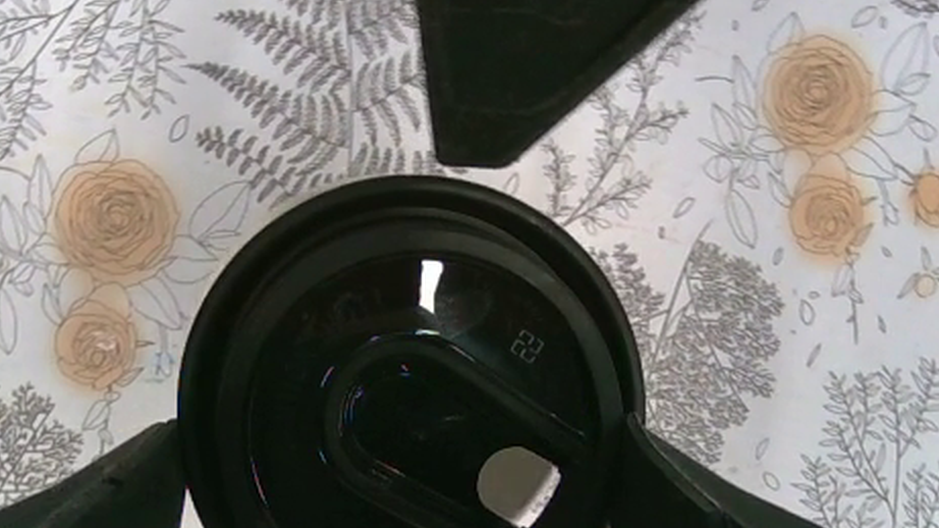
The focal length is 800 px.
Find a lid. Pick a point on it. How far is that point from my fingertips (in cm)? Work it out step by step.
Where the fingertips would meet: pixel (398, 442), depth ≈ 14.9 cm
Lid: pixel (412, 351), depth ≈ 13.3 cm
Ahead = object depth - fingertip depth = 13.3 - 14.9 = -1.6 cm
Right of the fingertips ≈ 0.2 cm
Down from the fingertips ≈ -1.7 cm
Straight-line distance = √(ahead² + right² + down²) = √((-1.6)² + 0.2² + (-1.7)²) = 2.3 cm
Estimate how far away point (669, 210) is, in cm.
26.9
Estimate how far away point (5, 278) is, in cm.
25.6
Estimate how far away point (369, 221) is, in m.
0.14
